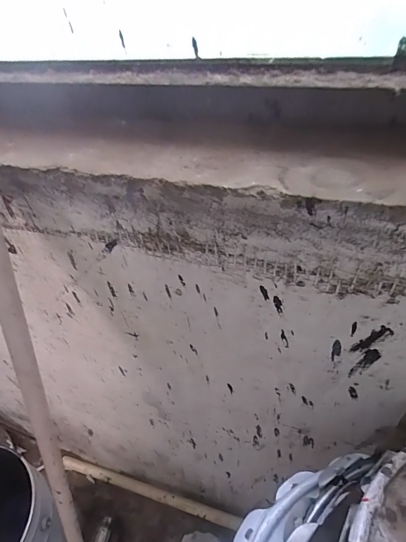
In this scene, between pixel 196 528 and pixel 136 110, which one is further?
pixel 196 528

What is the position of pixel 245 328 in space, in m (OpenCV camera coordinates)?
(0.041, 0.061, 0.325)

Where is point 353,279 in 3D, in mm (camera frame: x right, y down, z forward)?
(108, 11, 253)

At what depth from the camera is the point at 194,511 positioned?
762 mm

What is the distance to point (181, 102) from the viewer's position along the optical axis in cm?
30.1

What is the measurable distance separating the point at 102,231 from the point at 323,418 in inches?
12.59

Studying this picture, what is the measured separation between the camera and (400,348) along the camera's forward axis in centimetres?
27.6

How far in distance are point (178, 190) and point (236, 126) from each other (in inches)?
3.32

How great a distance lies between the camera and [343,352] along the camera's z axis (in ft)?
0.982

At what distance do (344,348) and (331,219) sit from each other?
12.8cm

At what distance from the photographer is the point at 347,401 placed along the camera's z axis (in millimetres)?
342

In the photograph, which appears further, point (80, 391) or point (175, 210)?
point (80, 391)

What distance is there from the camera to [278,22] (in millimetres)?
376

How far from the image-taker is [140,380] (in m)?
0.479

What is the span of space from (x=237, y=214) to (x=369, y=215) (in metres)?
0.083

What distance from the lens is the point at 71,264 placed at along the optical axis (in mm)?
351

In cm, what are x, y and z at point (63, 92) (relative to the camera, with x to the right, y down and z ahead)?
(-12.8, -15.4, 33.4)

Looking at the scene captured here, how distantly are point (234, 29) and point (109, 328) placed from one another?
1.009 ft

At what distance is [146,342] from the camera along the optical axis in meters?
0.402

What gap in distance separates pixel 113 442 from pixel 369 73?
2.647 ft

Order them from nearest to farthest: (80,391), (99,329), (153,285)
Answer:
(153,285)
(99,329)
(80,391)

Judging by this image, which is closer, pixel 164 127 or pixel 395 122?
pixel 395 122

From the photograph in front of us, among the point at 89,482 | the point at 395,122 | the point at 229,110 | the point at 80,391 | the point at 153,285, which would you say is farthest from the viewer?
the point at 89,482
